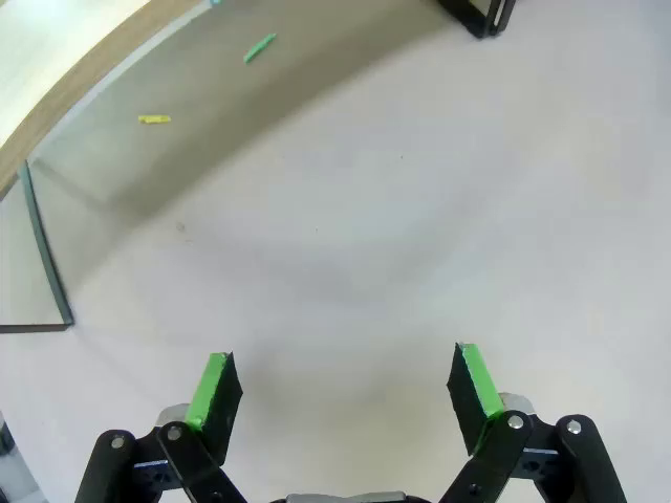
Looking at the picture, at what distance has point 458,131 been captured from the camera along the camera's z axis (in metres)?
0.237

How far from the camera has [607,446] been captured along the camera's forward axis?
0.673ft

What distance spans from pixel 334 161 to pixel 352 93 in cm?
5.2

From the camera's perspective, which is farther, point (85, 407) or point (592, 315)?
point (85, 407)

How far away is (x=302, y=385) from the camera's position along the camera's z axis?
23.6 cm

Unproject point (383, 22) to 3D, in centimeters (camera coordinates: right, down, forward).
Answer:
(3.5, -17.9, 25.0)

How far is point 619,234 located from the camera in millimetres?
217

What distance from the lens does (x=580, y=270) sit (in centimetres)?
22.0

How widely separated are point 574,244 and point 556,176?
4.8 centimetres

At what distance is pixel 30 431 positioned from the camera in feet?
0.861

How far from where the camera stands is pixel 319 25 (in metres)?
0.257

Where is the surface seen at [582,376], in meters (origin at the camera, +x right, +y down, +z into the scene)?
(0.168, 0.081, 0.213)

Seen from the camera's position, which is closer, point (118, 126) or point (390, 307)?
point (390, 307)

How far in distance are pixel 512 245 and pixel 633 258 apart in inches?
3.99

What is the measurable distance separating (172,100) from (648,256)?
0.384m

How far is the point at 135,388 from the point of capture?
9.85 inches

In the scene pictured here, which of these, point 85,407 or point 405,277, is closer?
point 405,277

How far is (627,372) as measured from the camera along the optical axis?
208mm

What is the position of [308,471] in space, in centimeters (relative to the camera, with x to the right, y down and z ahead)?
(-1.9, 14.5, 23.0)

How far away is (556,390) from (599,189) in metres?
0.143

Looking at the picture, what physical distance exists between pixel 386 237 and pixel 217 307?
0.397 feet
